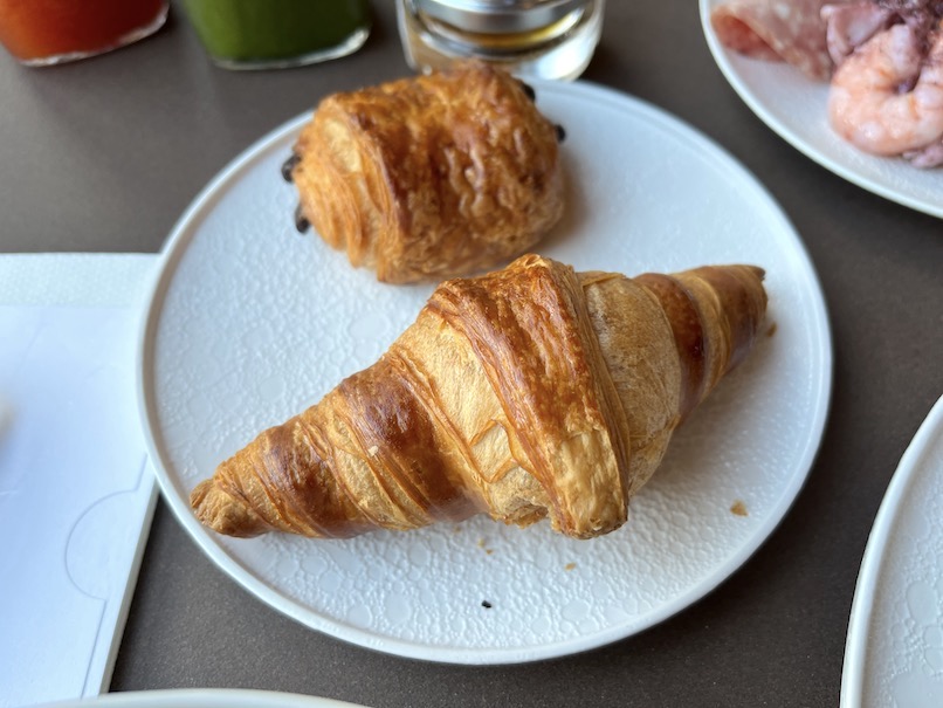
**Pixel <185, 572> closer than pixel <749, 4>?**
Yes

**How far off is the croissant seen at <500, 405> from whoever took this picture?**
About 29.9 cm

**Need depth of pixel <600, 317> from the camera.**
About 31.3 cm

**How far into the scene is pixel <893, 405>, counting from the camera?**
About 36.0 cm

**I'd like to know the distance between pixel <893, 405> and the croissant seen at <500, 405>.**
About 13.7 cm

